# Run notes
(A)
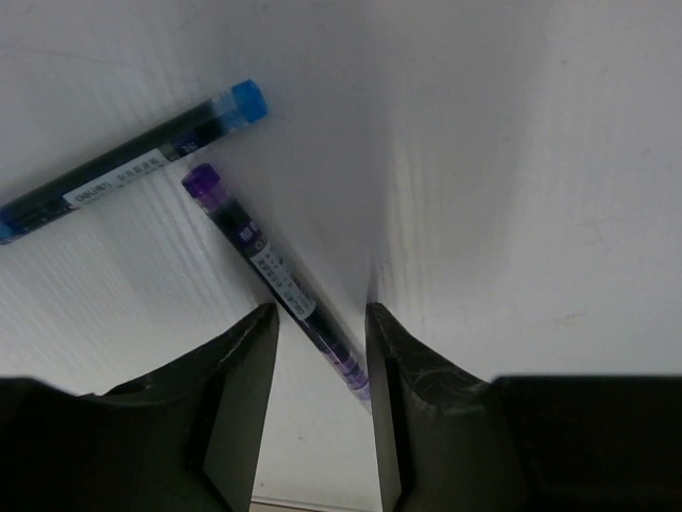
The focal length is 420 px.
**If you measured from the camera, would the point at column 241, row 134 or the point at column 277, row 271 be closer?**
point at column 241, row 134

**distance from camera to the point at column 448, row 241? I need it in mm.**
139

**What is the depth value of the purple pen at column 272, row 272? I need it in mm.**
133

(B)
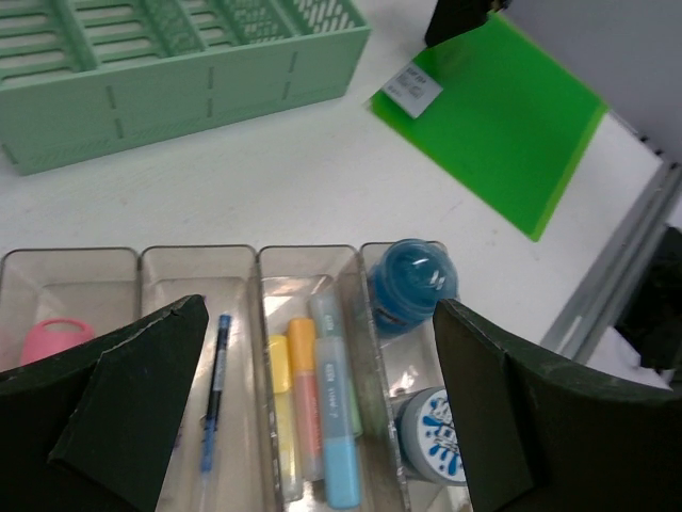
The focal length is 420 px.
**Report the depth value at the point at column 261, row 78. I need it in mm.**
381

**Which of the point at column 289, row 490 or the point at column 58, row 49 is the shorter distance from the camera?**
point at column 289, row 490

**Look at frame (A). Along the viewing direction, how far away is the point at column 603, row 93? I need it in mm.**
113

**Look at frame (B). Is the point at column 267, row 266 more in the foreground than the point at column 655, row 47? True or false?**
True

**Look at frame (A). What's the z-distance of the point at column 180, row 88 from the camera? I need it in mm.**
104

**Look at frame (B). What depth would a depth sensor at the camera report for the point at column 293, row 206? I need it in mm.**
397

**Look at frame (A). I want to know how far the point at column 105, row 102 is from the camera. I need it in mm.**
105

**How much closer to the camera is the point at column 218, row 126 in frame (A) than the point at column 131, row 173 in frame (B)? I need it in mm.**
261

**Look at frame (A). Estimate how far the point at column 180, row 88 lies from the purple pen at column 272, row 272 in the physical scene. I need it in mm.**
58

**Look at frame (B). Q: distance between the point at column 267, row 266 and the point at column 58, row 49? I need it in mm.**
293

